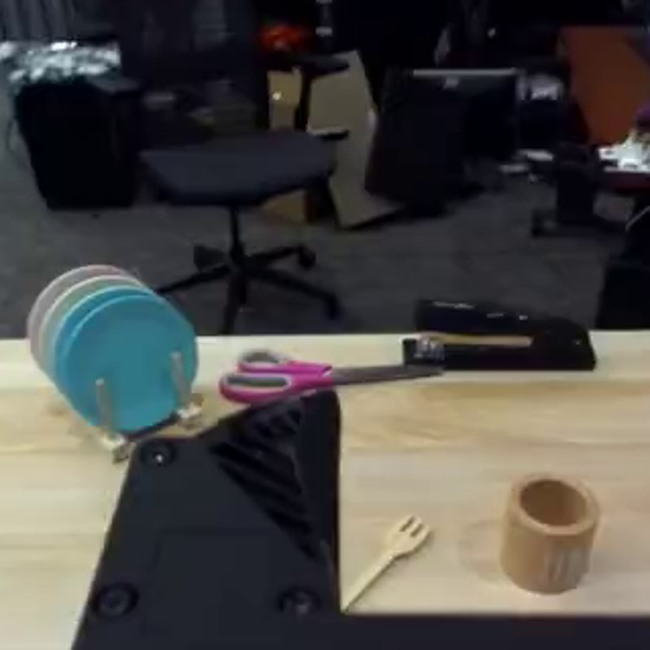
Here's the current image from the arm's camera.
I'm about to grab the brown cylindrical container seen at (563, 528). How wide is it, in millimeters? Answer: Approximately 56 mm.
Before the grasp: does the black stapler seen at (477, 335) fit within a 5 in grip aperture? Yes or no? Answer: yes
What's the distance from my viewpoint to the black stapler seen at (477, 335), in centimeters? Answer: Close to 70.0 cm.
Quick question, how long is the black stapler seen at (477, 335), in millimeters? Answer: Maybe 161 mm.
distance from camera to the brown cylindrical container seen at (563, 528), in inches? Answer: Roughly 18.5 in.
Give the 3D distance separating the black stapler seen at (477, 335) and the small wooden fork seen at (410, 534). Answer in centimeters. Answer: Best guess: 23.4 cm.
